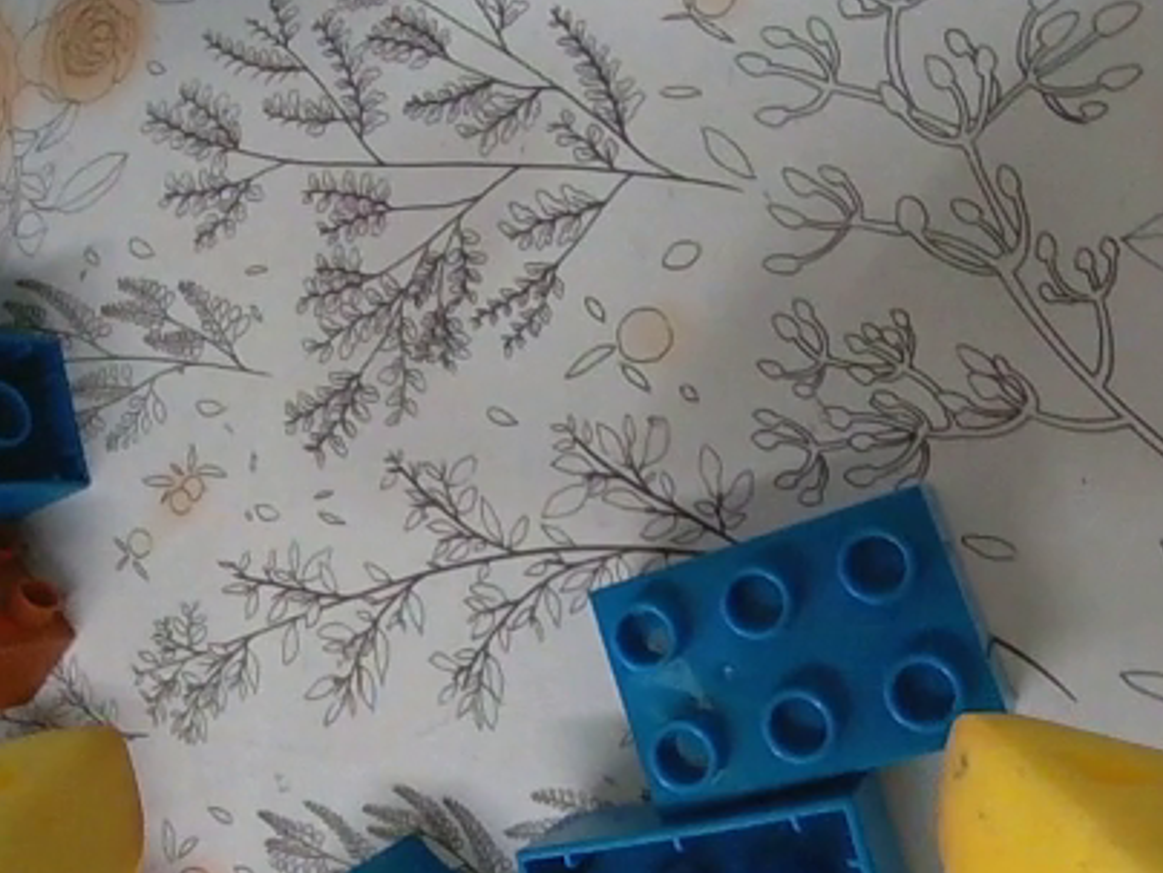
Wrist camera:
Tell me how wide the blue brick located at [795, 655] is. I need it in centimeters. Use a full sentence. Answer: Side to side, the width of the blue brick located at [795, 655] is about 3.0 cm.
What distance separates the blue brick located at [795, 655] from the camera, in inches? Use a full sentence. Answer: From the lens, the blue brick located at [795, 655] is about 5.7 in away.
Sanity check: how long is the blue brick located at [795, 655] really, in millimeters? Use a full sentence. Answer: The longest visible dimension of the blue brick located at [795, 655] is 47 mm.
